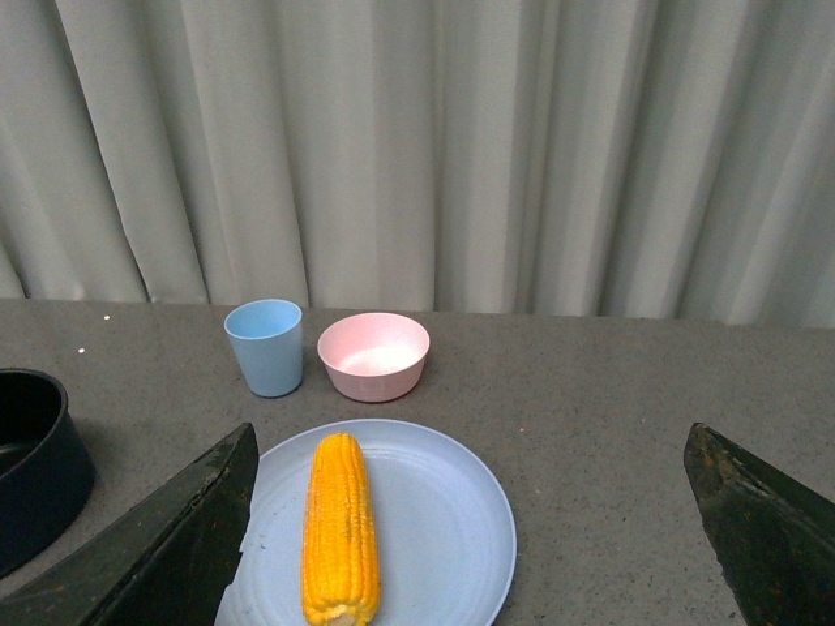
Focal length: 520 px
To aim the arm at the corn, jog it 0.057 metres to the left and 0.230 metres down.
In the gripper's forward direction, the gap from the tips to the corn measures 0.130 metres.
